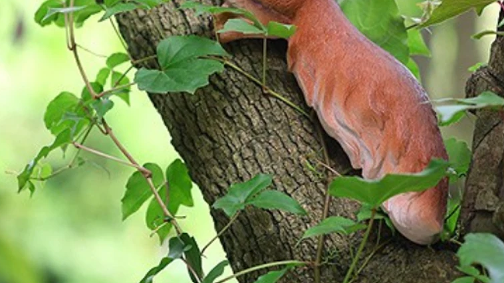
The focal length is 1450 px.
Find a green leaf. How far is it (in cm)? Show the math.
Position in the image: (387, 185)
Endpoints: (330, 194), (445, 174)
Span in pixels = sqrt((445 - 330)^2 + (194 - 174)^2) = 117 px
Actual span ≈ 7.3 cm
Depth = focal length * actual span / span in pixels = 1450 * 7.3 / 117 = 90.5 cm
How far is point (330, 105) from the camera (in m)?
1.04
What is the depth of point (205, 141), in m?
1.08
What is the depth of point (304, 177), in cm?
104.6
